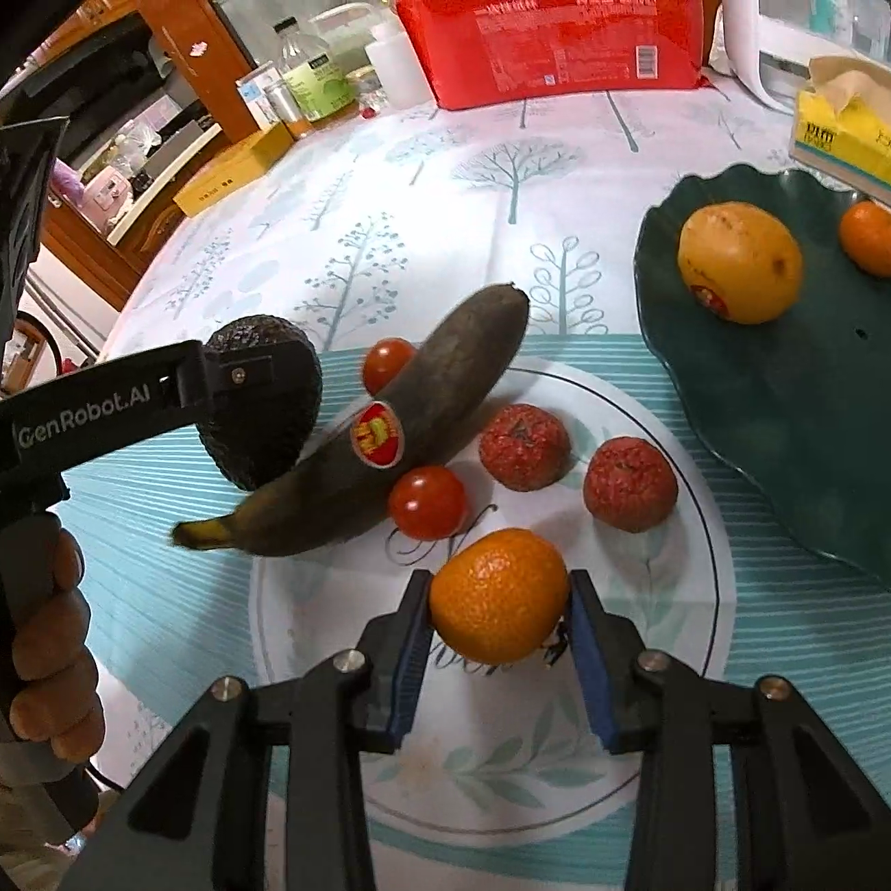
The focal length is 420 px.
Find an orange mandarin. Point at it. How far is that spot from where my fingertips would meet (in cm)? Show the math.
Where the fingertips would meet: pixel (503, 586), depth ≈ 12.9 cm
Orange mandarin: pixel (497, 593), depth ≈ 10.3 cm
Ahead = object depth − fingertip depth = 10.3 − 12.9 = -2.6 cm
Right of the fingertips ≈ -0.2 cm
Down from the fingertips ≈ -0.6 cm
Straight-line distance = √(ahead² + right² + down²) = √((-2.6)² + (-0.2)² + (-0.6)²) = 2.7 cm
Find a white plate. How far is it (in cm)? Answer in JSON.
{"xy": [690, 520], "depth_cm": 13.8}
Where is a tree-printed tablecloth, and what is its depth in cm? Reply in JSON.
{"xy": [428, 179], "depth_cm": 25.5}
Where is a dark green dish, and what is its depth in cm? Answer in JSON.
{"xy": [833, 438], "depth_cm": 12.8}
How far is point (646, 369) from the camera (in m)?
0.16
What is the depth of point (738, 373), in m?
0.14
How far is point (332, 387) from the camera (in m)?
0.20
